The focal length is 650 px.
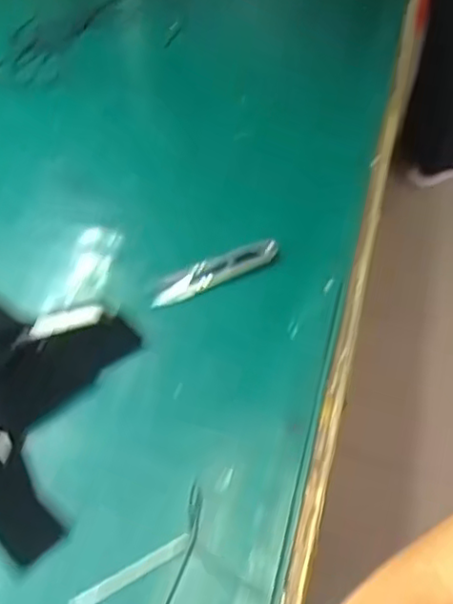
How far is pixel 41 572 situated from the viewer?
0.367 metres

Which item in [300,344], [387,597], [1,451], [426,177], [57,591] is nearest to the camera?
[387,597]

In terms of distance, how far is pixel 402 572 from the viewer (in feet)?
0.984

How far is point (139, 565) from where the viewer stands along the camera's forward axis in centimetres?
36.6

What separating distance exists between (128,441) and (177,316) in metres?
0.104

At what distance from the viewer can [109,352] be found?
0.466 metres

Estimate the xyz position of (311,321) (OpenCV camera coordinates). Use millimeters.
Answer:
(64, 14, 481)

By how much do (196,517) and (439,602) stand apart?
147 mm

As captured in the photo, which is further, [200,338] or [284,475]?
[200,338]

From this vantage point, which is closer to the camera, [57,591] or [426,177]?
[57,591]

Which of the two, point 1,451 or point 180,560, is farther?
point 1,451

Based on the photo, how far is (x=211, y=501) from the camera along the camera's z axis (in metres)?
0.384

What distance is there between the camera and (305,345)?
1.526 ft

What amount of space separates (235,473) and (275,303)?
0.147m

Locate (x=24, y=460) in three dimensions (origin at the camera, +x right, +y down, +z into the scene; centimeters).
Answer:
(-12.1, 9.6, 41.7)

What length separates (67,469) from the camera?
40.5 cm

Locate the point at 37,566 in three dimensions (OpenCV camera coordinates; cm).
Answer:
(-10.0, 14.2, 36.9)

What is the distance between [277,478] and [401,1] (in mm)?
746

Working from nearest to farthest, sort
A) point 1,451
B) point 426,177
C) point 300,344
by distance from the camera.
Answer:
point 1,451
point 300,344
point 426,177

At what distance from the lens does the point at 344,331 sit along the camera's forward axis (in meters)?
0.464

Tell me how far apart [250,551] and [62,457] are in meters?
0.129

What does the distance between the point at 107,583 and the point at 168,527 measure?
42 millimetres

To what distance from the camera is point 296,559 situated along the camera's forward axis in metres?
0.369
